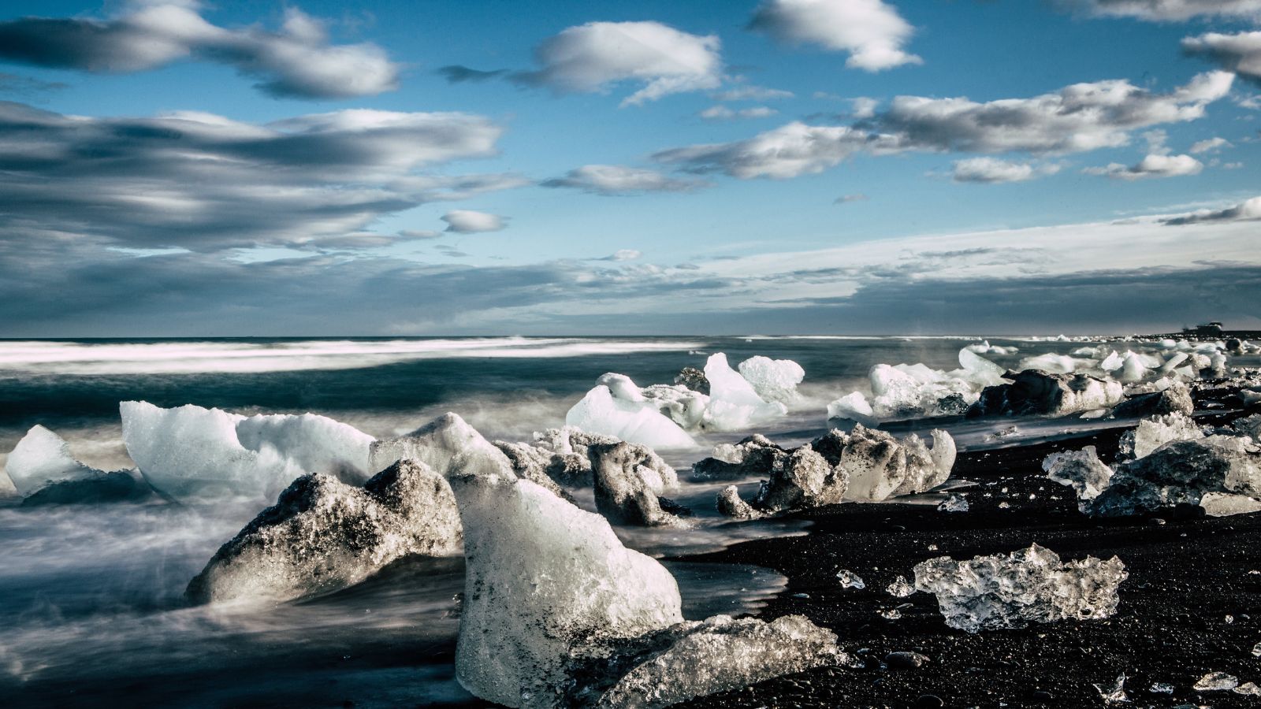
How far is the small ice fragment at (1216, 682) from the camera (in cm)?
246.3
